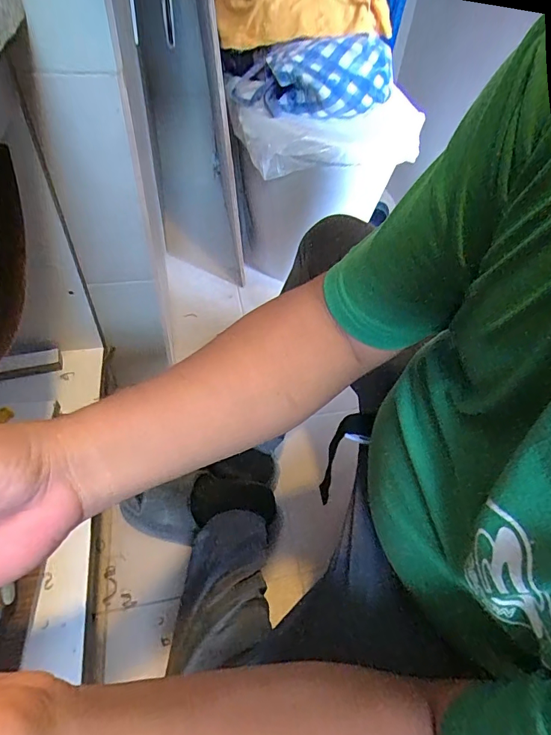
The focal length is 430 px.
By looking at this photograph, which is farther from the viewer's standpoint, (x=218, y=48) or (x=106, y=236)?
(x=106, y=236)

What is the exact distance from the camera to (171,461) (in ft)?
0.922

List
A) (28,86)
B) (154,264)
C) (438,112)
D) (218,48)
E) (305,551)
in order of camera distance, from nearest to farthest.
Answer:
1. (28,86)
2. (305,551)
3. (218,48)
4. (438,112)
5. (154,264)

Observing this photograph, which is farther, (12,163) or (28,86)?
(28,86)

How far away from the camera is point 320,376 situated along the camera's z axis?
33.6 cm

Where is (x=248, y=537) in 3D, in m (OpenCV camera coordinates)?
(-0.039, 0.243, 0.619)

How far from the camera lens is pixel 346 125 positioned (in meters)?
0.824

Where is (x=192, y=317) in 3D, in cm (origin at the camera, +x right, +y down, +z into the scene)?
(-21.6, -13.0, 111.9)

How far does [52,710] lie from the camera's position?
20.0 centimetres

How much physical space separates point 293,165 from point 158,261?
492 mm

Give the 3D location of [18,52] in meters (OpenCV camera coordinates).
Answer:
(-0.265, -0.326, 0.446)

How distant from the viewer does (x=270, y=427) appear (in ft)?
1.059

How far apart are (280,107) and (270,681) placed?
92.4cm

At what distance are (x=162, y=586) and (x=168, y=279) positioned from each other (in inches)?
28.95

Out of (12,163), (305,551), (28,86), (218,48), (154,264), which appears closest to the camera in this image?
(12,163)

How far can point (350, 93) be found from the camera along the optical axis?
794mm

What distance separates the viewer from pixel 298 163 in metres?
0.823

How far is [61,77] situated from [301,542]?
0.754 metres

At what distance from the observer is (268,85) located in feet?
2.808

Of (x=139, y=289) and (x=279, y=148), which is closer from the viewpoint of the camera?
(x=279, y=148)

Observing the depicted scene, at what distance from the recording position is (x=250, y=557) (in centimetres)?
58.9

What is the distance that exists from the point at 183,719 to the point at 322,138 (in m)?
0.851

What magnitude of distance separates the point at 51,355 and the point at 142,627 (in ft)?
1.547
